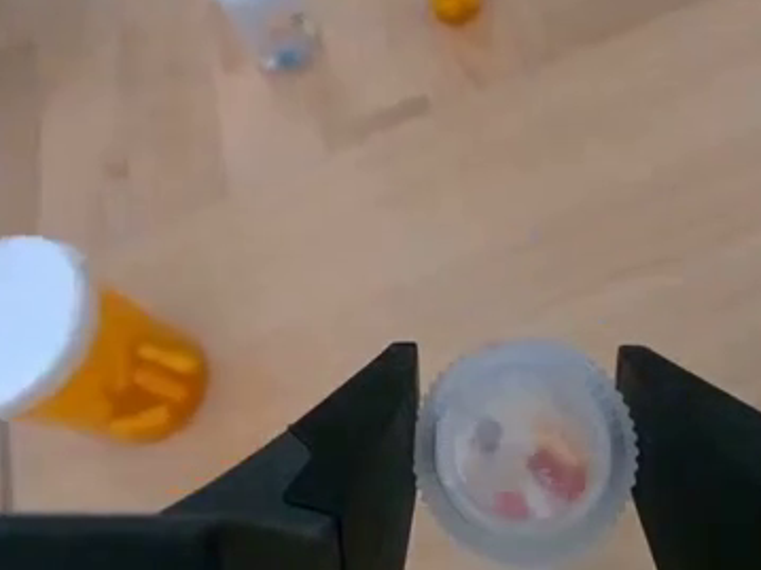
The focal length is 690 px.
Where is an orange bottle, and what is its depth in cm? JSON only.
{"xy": [37, 346], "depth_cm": 15.7}
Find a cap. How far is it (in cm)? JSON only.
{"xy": [526, 443], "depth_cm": 8.9}
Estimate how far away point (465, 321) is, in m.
0.211
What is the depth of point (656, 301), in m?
0.201
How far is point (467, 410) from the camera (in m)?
0.091
